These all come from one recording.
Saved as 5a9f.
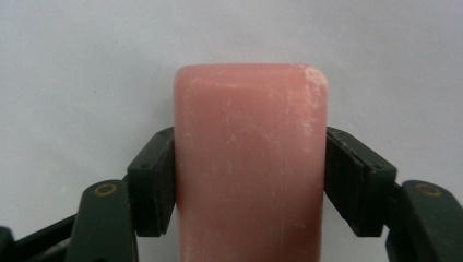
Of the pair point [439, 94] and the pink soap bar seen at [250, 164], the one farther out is point [439, 94].
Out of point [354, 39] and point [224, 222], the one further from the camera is point [354, 39].
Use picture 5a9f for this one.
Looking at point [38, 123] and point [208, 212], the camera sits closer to point [208, 212].
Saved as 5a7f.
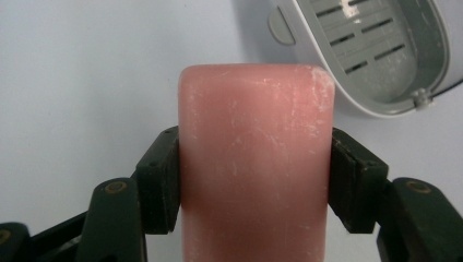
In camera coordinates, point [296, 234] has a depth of 78 millimeters.
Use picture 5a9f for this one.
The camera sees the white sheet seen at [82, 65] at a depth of 102 millimeters.
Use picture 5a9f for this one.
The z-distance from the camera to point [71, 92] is 103 millimeters.
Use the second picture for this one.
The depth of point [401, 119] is 159 millimeters.
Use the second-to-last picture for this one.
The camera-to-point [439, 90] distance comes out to 102 millimeters.
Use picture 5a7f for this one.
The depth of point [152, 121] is 157 millimeters.
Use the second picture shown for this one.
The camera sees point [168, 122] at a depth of 157 millimeters.
